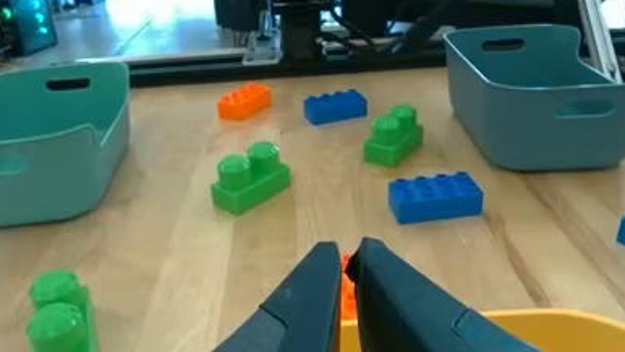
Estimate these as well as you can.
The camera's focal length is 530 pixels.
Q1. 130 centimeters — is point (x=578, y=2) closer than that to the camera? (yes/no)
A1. yes

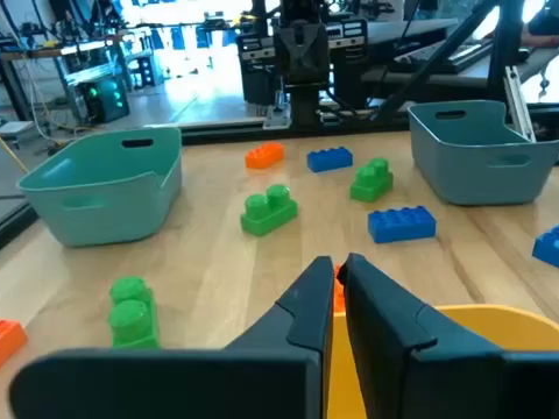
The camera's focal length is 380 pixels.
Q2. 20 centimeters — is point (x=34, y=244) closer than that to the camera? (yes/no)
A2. no

